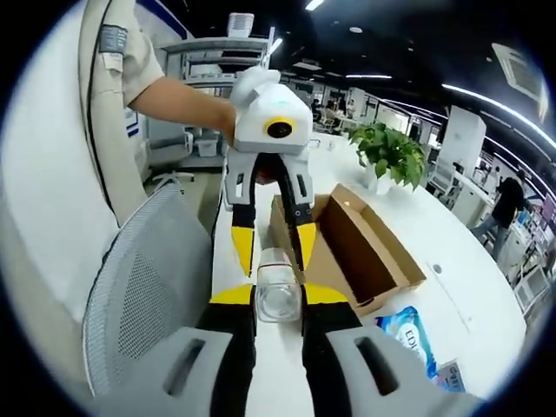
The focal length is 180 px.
In this image, the depth of the point at 262,62 is roughly seventy-four inches.
The image puts the bottle located at 278,291 at a depth of four inches.
Checking the point at 428,237 against the point at 246,155, the one with less depth is the point at 246,155.
Between the bottle located at 278,291 and the point at 395,284, the distance is ten inches.
The z-distance from the camera to the point at 395,284 is nine inches.
From the viewpoint of this photo, the point at 398,163 is twenty-three inches away.
